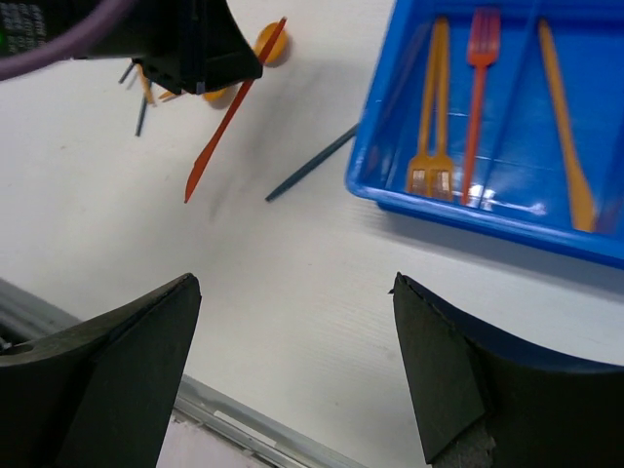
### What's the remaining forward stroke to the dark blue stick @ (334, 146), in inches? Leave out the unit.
8.8

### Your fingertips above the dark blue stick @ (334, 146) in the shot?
no

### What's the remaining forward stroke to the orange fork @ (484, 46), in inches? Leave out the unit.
9.8

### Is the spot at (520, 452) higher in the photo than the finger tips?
no

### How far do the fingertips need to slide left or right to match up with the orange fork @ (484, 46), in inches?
right: 5.9

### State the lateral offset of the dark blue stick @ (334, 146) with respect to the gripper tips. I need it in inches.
right: 1.0

